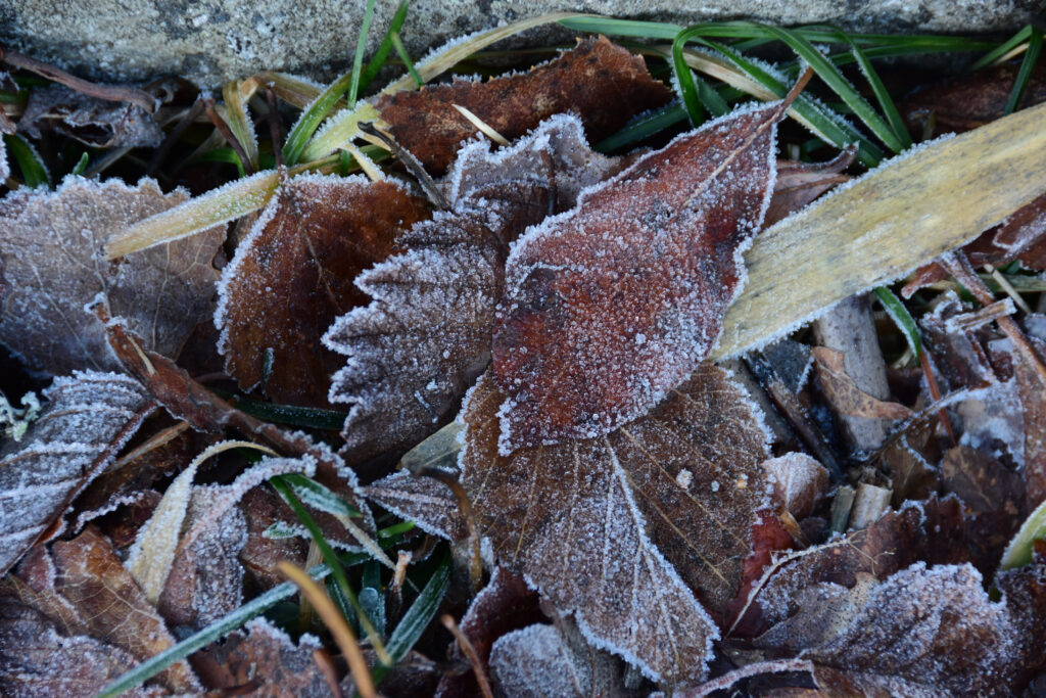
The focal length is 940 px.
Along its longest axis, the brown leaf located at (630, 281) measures 70 millimeters.
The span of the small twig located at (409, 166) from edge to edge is 2 millimeters.
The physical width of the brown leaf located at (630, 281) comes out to 32 millimeters.
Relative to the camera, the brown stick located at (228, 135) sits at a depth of 164 millimeters.
